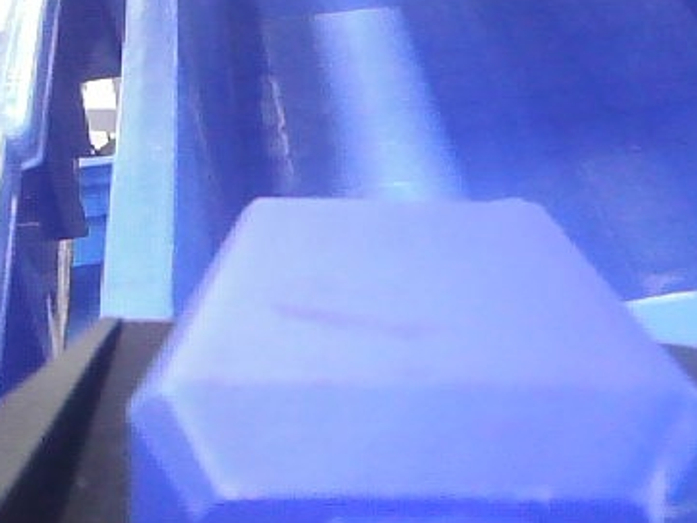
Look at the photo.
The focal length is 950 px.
The distance between the camera and the spot at pixel (551, 109) comes out to twenty-two inches.
The spot at pixel (172, 352) appears at a camera distance of three inches.
In this image, the depth of the spot at pixel (537, 180) is roughly twenty inches.
